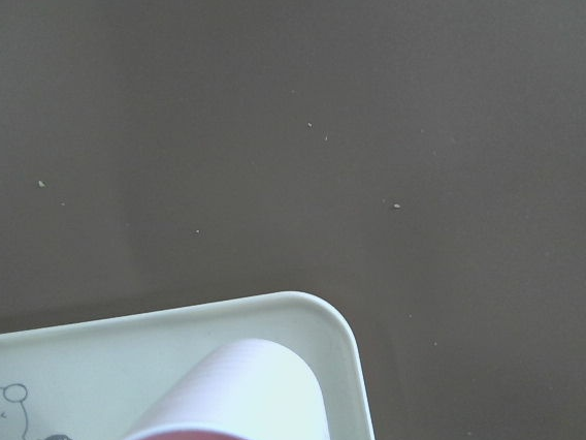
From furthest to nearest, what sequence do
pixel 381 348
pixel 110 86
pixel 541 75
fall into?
pixel 110 86
pixel 381 348
pixel 541 75

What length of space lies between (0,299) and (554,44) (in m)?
0.349

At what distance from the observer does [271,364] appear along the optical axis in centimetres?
24.9

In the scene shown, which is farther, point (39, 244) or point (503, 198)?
point (39, 244)

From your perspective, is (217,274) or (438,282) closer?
(438,282)

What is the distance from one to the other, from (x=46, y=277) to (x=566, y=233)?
0.967 feet

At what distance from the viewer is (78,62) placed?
0.283 meters

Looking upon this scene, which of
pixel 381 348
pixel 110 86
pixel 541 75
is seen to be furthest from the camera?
pixel 110 86

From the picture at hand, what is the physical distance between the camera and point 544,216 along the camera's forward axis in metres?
0.230

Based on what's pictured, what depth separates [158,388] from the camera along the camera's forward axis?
0.283 meters

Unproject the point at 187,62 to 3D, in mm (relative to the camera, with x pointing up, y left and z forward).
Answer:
(88, 59, 267)

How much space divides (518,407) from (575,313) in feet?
0.179

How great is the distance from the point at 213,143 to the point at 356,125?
80 millimetres

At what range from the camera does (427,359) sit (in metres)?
0.247

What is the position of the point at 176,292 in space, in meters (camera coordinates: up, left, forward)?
(-0.042, 0.068, 0.277)

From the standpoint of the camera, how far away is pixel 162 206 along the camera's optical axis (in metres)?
0.276

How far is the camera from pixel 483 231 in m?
0.237

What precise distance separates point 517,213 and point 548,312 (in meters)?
0.051

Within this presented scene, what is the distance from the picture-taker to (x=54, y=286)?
0.973 ft

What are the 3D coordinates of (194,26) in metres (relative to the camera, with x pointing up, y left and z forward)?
(0.107, 0.054, 0.265)

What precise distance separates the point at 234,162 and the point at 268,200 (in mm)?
29

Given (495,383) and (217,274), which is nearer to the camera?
(495,383)

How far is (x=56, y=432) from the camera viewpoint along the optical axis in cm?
30.2
